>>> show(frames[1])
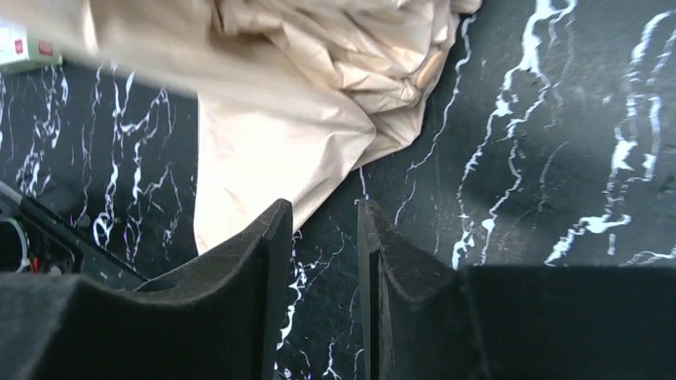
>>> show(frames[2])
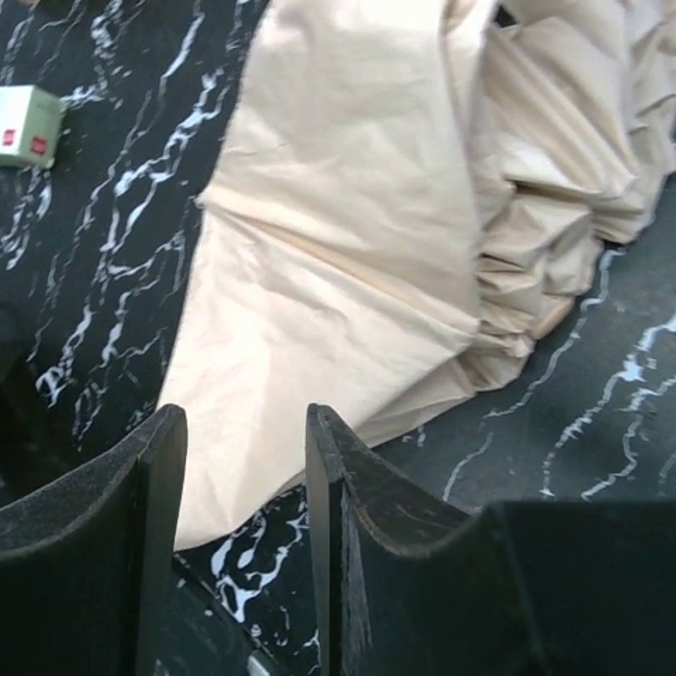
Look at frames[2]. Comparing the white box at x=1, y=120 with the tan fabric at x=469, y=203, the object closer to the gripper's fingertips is the tan fabric.
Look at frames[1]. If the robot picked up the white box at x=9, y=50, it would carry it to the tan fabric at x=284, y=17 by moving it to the right in the frame.
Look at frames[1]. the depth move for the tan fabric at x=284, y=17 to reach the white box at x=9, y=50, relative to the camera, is farther
